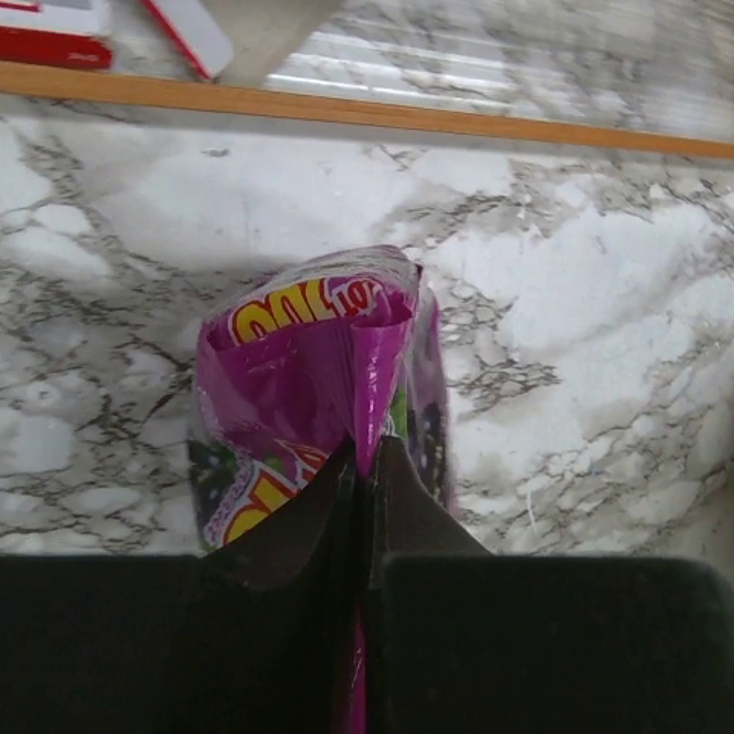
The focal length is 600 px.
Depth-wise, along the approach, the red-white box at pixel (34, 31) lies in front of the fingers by 11.8 centimetres.
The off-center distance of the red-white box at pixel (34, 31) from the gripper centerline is 10.4 centimetres to the left.
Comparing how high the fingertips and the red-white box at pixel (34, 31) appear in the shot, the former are lower.
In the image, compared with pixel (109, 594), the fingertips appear higher.
